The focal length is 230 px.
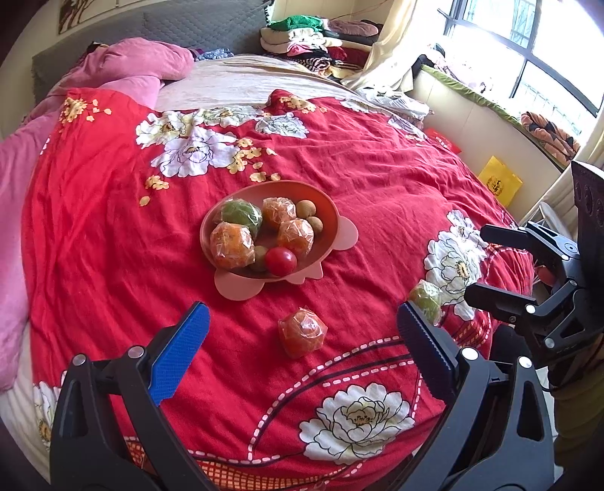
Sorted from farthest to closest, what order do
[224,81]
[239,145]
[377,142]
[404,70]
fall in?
[404,70], [224,81], [377,142], [239,145]

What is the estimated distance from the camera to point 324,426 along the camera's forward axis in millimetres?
147

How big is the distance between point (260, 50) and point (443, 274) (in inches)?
82.41

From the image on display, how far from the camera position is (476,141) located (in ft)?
3.93

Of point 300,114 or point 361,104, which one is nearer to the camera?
point 300,114

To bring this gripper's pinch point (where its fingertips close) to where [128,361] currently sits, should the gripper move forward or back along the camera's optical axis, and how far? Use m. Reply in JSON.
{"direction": "back", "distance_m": 0.074}

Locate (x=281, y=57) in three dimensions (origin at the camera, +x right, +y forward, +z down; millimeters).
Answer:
(-151, 1307, -1346)

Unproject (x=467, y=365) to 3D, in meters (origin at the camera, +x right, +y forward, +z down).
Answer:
(0.056, 0.055, 0.042)

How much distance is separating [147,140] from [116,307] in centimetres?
34.5

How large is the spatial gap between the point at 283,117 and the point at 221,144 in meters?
0.15

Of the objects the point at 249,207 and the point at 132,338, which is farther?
the point at 249,207

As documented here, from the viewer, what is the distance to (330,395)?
164 mm

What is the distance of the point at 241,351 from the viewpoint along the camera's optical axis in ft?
0.58

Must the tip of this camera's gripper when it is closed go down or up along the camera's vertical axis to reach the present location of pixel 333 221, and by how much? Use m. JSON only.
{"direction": "up", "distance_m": 0.057}

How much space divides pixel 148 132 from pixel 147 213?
260 mm

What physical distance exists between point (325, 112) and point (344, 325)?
47.6cm

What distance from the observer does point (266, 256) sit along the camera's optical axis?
0.21 m

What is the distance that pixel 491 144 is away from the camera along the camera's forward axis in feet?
3.59

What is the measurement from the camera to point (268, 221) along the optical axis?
252mm

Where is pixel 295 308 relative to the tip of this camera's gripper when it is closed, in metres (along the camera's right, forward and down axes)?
(-0.006, 0.081, 0.028)

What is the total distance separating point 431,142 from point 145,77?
0.89m

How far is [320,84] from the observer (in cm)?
78.2

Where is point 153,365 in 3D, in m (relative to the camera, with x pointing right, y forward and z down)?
(-0.051, 0.059, 0.042)

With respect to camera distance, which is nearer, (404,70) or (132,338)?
(132,338)

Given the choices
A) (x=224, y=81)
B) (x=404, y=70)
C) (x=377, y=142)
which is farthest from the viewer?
(x=404, y=70)

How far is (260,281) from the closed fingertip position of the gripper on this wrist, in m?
0.08

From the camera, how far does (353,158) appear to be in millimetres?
369
